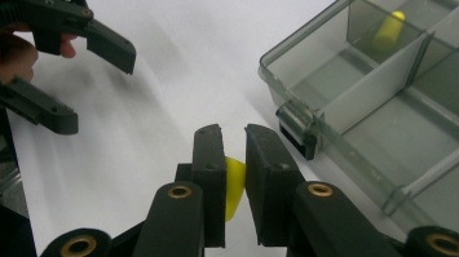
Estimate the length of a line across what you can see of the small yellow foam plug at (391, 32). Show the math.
Actual span ≈ 1.1 cm
Opposite edges: (380, 26), (399, 36)
Span in the image = √((399 - 380)² + (36 - 26)²) = 21 px
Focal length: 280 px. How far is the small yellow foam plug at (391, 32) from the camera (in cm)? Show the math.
Distance from the camera = focal length × actual span / span in the image = 280 × 1.1 / 21 = 14.7 cm
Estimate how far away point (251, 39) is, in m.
0.22
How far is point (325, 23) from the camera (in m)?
0.16
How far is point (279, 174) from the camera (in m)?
0.08
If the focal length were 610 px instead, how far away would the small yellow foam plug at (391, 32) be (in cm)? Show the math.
Distance from the camera = focal length × actual span / span in the image = 610 × 1.1 / 21 = 32.0 cm
